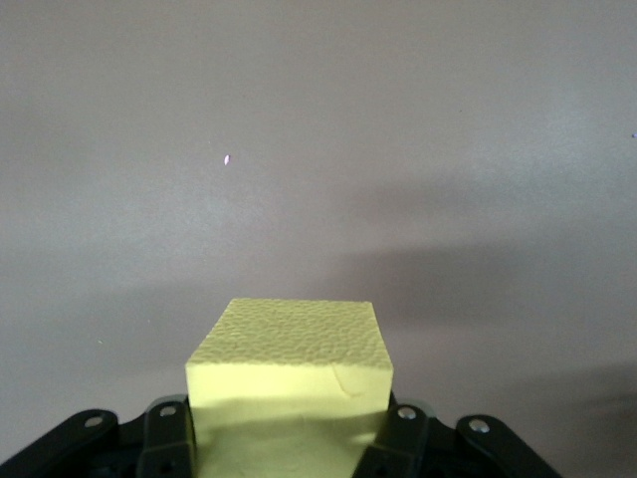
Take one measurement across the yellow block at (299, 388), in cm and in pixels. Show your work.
Physical size ≈ 5.6 cm
Endpoints: (188, 388), (390, 388)
Size in pixels = 390 - 188 = 202 px
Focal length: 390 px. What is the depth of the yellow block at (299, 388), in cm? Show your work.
Depth = focal length × physical size / size in pixels = 390 × 5.6 / 202 = 10.8 cm
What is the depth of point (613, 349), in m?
0.35
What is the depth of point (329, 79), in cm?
33.5
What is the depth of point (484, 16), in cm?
32.9
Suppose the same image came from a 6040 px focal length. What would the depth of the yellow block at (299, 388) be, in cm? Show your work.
Depth = focal length × physical size / size in pixels = 6040 × 5.6 / 202 = 167.4 cm
